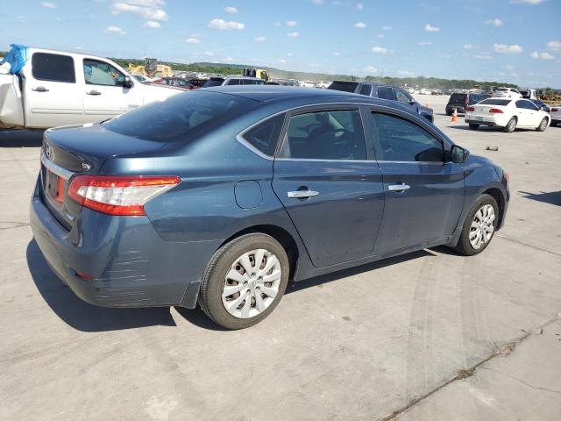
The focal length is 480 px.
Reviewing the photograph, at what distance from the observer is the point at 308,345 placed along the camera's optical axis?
3232mm

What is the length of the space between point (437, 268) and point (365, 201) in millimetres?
1510

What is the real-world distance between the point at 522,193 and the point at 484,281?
4689 millimetres

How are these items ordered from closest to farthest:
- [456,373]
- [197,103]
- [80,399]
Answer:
[80,399]
[456,373]
[197,103]

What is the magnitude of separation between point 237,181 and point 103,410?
4.89ft

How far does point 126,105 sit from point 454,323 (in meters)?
8.71

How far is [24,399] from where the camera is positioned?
2.53m

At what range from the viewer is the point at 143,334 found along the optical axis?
322 centimetres

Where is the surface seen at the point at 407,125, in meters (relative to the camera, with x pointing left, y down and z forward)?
(-1.11, -0.74, 4.20)

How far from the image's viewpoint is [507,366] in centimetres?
318

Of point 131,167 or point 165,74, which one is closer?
point 131,167

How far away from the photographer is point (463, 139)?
1598 centimetres

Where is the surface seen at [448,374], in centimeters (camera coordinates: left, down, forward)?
(-107, 105, 304)

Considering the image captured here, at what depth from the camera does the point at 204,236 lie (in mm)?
2910

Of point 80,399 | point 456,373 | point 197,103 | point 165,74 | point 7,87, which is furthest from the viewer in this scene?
point 165,74

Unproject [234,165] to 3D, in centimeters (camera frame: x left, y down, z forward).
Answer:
(29, -29, 303)

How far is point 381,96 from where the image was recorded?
14844 millimetres

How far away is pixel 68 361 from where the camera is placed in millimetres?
2867

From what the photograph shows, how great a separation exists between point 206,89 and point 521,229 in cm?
459

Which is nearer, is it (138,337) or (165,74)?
(138,337)

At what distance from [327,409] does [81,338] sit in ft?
5.42

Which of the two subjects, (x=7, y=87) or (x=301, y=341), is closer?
(x=301, y=341)

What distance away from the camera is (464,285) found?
14.5 feet
